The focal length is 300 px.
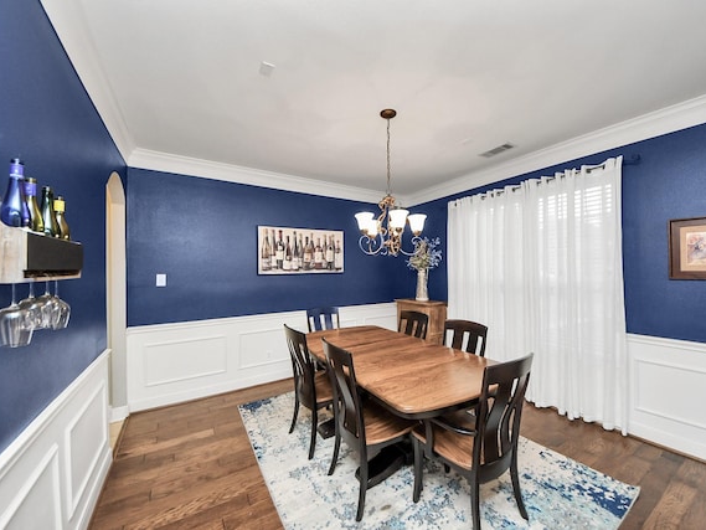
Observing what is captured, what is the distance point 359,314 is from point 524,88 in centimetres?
350

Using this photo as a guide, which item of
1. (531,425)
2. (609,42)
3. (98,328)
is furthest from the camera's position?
(531,425)

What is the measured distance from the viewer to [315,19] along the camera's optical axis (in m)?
1.48

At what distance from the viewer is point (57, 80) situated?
1439mm

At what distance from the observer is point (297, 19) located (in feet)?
4.87

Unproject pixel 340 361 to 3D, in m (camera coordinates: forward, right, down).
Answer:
(1.75, -0.07, 0.57)

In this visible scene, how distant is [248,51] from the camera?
5.64ft

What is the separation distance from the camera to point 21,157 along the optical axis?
1153mm

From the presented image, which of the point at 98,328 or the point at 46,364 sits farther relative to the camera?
the point at 98,328

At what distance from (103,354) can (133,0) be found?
2.14m

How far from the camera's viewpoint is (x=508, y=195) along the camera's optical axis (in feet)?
11.0

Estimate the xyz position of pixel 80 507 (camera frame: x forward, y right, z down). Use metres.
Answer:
(1.66, -1.46, 1.30)

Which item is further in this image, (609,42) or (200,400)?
(200,400)

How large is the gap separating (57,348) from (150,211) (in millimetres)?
2175

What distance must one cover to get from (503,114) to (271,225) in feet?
9.44

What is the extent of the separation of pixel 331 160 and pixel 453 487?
126 inches

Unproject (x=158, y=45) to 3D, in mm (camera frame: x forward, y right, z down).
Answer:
(1693, -1074, -1220)

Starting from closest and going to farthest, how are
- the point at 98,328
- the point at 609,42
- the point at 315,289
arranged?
the point at 609,42, the point at 98,328, the point at 315,289

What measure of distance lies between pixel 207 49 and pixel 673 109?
3.38 m

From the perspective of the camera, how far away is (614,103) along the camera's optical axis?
2167 mm

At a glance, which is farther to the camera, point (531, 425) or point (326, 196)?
point (326, 196)

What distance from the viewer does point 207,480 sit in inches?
82.8

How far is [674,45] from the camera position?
62.3 inches
